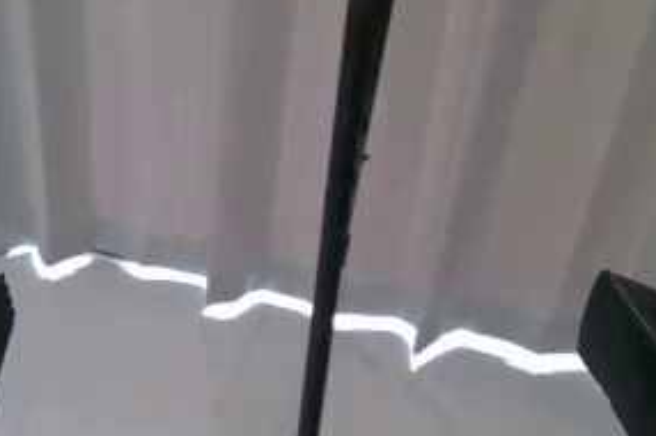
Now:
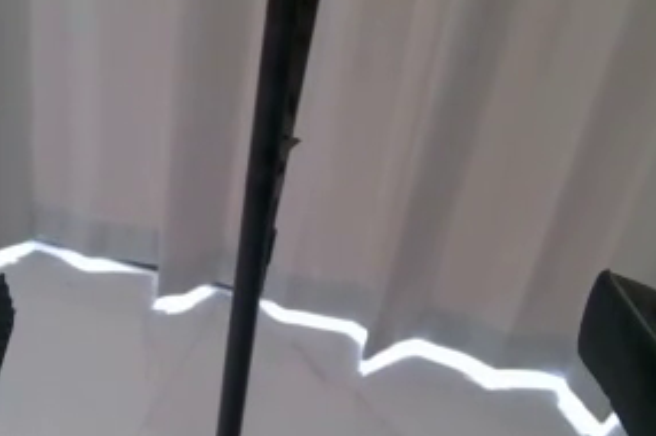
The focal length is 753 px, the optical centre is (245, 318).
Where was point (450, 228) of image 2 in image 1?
[490, 222]
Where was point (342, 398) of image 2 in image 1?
[397, 388]
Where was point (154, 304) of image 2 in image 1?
[205, 309]
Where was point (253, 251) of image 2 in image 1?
[332, 256]
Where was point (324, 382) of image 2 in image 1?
[379, 374]
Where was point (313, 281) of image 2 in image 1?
[356, 283]
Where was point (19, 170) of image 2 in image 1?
[80, 188]
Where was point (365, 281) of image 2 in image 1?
[409, 281]
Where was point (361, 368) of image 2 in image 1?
[412, 361]
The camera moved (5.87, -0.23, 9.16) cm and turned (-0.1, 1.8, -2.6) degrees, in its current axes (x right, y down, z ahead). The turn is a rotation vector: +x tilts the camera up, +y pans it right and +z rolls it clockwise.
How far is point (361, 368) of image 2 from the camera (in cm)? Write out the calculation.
Same point in image 1: (412, 361)
Lens distortion: small
Without the rotation = (412, 361) rotated by (0.1, -1.8, 2.6) degrees = (385, 366)
Shift in x = 385 - 361 = 24 px
Pixels from centre = 385 - 245 = 140 px
Depth = (focal length * move right - pixels from centre * move ahead) / shift = (753 * 5.87 - 140 * 9.16) / 24 = (4420.11 - 1282.4) / 24 = 3137.71 / 24 = 130.7 cm
